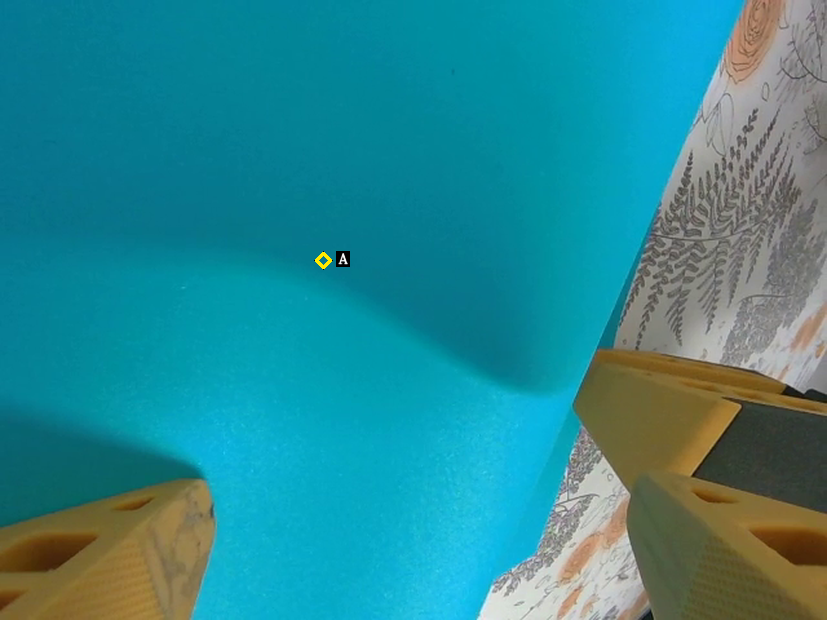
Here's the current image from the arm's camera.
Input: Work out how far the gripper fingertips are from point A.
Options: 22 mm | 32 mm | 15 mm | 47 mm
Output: 47 mm
